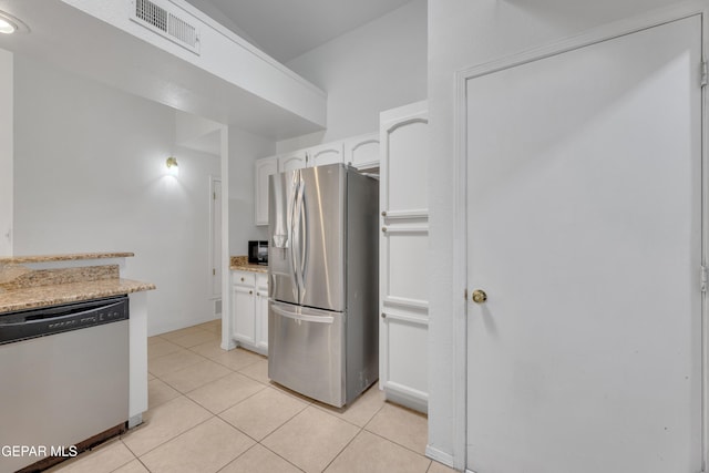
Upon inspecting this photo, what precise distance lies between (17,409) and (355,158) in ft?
8.57

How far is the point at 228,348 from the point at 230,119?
2.44m

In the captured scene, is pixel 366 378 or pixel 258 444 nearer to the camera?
pixel 258 444

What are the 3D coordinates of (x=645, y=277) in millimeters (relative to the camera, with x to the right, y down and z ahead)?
(1122, 158, 1071)

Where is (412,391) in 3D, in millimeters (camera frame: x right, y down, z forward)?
(401, 1071, 1917)

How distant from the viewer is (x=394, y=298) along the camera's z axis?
1.98m

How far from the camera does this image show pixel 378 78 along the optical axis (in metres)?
2.82

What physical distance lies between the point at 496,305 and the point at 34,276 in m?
2.68

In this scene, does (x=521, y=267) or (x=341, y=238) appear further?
(x=341, y=238)

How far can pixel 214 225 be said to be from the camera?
4.06 m

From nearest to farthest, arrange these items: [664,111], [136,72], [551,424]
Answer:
[664,111] < [551,424] < [136,72]

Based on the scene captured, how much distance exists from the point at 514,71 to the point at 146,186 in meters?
3.88

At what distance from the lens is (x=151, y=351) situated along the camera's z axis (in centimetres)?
298

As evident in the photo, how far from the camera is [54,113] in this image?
2.74 meters

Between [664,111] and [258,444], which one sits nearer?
[664,111]

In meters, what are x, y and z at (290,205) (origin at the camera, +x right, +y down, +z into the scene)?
(-0.49, -0.24, 2.13)

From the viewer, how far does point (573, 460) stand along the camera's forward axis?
1188 millimetres

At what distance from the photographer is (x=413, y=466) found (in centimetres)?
147

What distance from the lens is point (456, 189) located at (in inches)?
55.6

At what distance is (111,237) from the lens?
310 cm

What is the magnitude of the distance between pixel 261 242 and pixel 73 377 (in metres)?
1.89

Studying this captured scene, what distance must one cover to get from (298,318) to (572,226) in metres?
1.76

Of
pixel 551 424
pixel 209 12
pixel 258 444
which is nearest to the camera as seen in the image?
pixel 551 424
